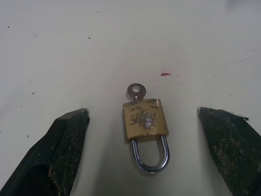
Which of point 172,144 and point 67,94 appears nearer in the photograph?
point 172,144

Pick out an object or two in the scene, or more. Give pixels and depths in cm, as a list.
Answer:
- padlock (145,122): 9.3 cm

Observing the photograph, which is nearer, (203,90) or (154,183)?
(154,183)

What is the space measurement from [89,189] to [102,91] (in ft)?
0.20

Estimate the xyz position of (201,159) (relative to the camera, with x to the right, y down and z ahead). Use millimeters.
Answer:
(40, 35, 91)

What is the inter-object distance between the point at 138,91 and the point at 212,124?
5.0 cm

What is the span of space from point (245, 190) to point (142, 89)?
7.6 centimetres

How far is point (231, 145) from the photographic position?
0.227 ft

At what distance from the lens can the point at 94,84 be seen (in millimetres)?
121

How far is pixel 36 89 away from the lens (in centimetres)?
12.0

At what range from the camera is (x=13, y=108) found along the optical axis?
11.3cm

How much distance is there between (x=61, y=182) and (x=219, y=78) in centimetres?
11.6

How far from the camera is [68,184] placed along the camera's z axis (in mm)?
70

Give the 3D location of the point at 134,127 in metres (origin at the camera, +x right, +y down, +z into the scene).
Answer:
(0.002, 0.017, 0.093)

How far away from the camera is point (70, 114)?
0.288 feet

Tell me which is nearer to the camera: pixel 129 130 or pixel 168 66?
pixel 129 130

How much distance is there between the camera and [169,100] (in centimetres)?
11.1

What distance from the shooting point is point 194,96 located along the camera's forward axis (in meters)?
0.11
